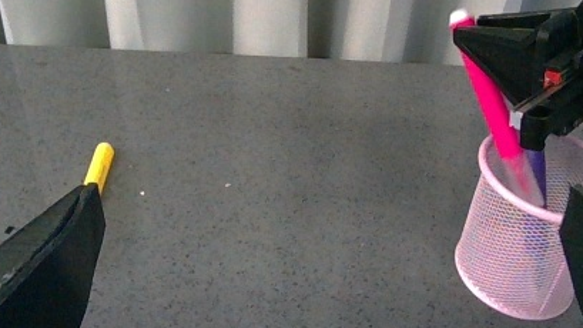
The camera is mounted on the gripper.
Compared with the jaws, is the pink pen on the left or the right?
right
How far forward until the jaws are level with the pink pen?
approx. 209 mm
